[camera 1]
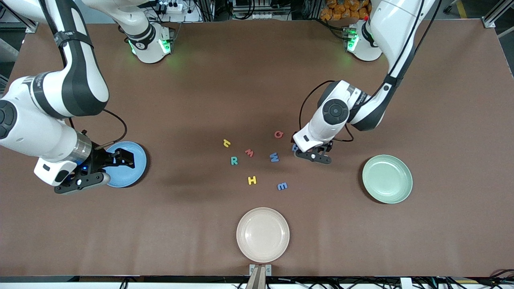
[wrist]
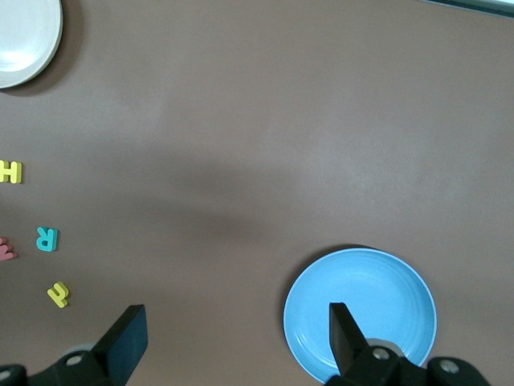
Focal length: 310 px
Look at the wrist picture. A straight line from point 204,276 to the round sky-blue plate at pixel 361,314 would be 8.9 inches long.
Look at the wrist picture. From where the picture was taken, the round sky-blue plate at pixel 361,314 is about 16.7 inches away.
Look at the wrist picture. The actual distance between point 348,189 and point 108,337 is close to 14.0 inches.
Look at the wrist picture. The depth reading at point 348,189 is 16.5 inches.
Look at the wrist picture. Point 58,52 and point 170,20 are 6.7 inches apart.
